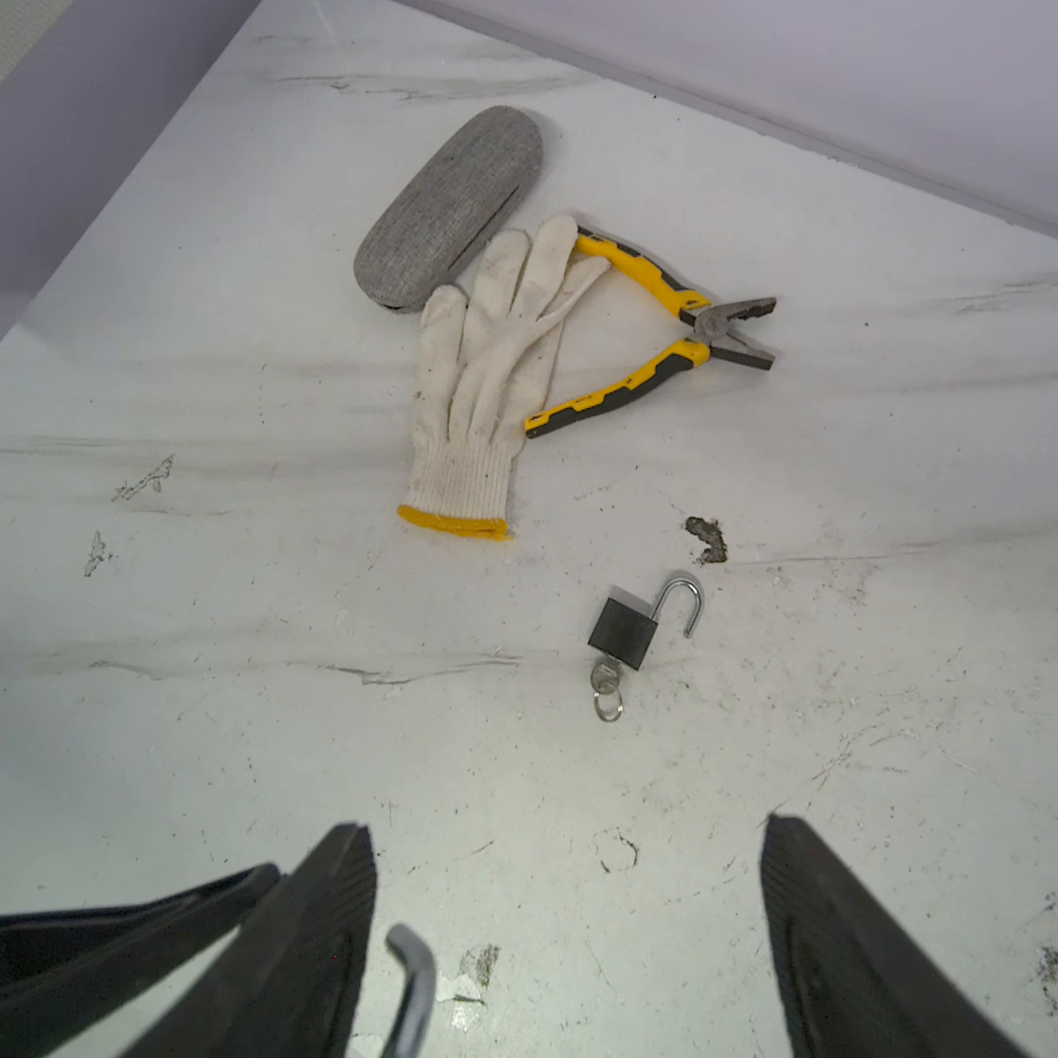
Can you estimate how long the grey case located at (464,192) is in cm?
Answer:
16 cm
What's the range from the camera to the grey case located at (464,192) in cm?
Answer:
39 cm
